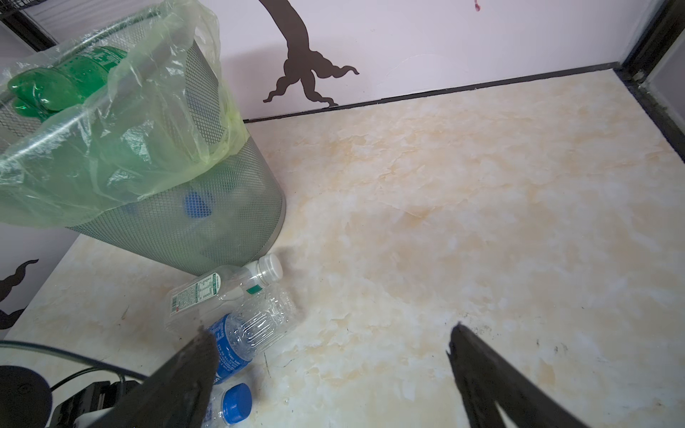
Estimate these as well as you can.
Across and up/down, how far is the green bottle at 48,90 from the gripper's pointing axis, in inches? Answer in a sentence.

The sideways and vertical offset from the gripper's axis to the green bottle at 48,90 is 12.8 in left and 2.8 in up.

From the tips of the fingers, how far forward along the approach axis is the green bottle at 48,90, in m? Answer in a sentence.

Along where the gripper points, the separation between its tips and the green bottle at 48,90 is 0.246 m.

